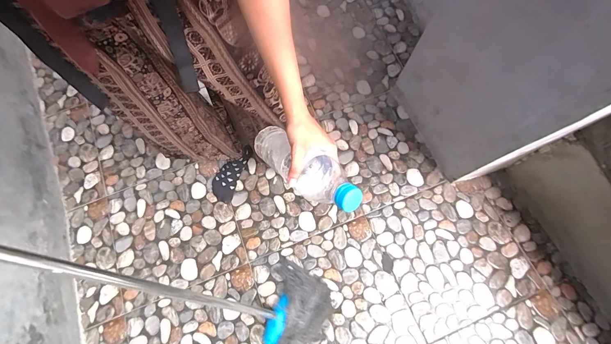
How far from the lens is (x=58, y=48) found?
402mm

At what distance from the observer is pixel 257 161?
1018 mm

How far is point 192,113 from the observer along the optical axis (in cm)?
65.6

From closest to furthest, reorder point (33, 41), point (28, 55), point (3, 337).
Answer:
point (33, 41)
point (3, 337)
point (28, 55)

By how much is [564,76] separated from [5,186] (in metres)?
1.38

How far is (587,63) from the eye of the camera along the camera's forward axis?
1.579ft

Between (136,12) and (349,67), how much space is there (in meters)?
0.91

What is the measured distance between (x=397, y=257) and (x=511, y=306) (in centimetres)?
33.1

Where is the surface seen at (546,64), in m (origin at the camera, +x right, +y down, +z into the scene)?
(0.458, -0.204, 0.554)

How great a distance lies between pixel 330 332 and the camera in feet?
2.68

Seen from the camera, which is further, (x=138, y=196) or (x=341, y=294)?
(x=138, y=196)

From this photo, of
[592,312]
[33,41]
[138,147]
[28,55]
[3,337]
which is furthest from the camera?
[28,55]

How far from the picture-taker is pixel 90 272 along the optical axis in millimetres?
453

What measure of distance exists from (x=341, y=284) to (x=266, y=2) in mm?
763

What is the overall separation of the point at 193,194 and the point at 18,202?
47.4 cm

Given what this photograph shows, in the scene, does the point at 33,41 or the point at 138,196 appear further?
the point at 138,196

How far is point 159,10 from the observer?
382 mm

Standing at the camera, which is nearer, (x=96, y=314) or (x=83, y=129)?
(x=96, y=314)

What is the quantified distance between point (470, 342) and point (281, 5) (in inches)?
36.93

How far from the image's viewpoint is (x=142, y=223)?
3.141ft

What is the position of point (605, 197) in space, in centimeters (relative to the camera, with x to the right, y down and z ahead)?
(69.2, 5.9, 67.2)

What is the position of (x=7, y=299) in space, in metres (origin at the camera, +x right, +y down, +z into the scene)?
(-0.724, 0.310, 0.710)

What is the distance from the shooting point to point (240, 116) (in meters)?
0.71
